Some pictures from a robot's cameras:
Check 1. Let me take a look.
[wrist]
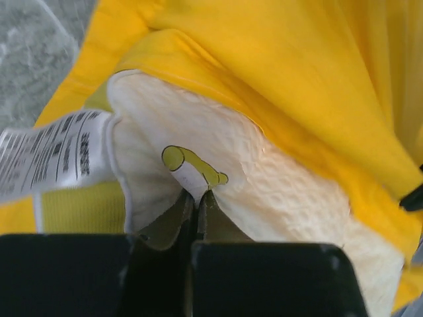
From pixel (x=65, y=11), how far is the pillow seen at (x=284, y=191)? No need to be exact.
9 in
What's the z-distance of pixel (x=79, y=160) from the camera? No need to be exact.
5 in
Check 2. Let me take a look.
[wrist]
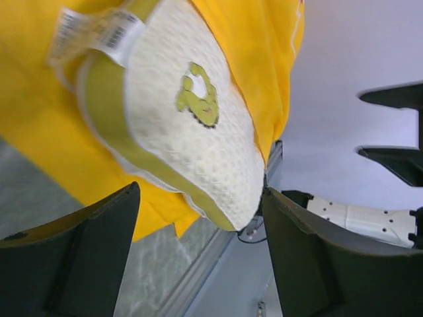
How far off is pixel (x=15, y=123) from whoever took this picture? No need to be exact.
7 in
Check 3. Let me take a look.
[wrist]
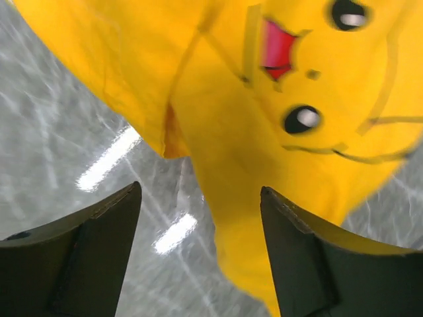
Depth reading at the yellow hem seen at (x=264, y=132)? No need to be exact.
6 in
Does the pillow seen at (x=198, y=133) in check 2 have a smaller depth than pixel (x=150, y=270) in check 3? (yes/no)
yes
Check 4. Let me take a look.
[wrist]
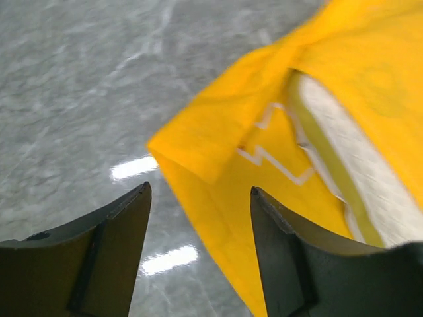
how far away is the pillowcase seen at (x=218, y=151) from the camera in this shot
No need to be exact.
12 in
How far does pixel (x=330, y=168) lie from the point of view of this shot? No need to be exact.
12 in
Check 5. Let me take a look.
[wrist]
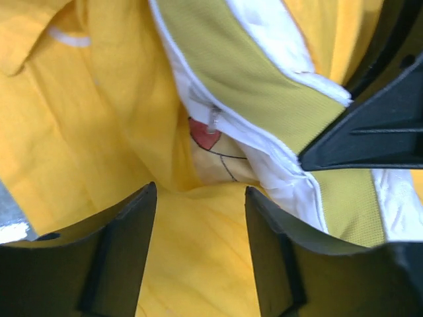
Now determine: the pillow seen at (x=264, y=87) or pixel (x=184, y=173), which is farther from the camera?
pixel (x=184, y=173)
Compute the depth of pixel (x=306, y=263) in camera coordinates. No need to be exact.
2 in
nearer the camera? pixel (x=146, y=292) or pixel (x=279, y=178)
pixel (x=279, y=178)
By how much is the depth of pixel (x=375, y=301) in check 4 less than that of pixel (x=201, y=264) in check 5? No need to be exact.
8 in
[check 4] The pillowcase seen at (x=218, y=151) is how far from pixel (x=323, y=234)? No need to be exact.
9 in
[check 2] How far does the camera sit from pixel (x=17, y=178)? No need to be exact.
8 in
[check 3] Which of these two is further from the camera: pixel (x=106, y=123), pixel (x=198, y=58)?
pixel (x=106, y=123)
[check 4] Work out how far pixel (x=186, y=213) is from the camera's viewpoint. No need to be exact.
13 in
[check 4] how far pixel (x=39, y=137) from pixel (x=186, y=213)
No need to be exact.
8 in
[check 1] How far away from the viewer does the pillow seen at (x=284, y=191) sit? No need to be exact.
7 in
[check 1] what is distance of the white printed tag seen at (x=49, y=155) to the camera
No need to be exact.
5 in
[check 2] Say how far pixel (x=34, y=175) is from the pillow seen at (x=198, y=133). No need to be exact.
5 in
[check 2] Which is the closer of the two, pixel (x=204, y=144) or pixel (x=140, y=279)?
pixel (x=204, y=144)
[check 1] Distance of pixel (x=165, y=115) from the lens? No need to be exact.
6 in
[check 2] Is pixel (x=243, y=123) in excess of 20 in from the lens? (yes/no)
no
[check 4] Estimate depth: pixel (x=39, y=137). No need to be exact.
13 in
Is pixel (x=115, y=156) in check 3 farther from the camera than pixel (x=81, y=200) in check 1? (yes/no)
yes
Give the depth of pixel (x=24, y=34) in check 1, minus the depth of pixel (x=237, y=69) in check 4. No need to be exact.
-4 in
